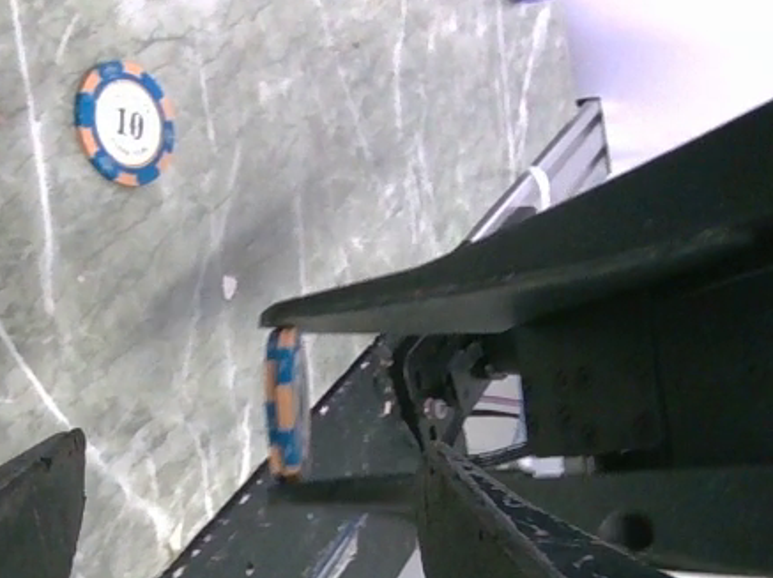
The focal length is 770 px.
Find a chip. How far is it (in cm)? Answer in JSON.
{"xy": [122, 105], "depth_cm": 24.8}
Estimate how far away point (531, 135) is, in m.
0.53
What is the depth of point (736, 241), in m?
0.14
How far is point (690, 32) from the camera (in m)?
0.56
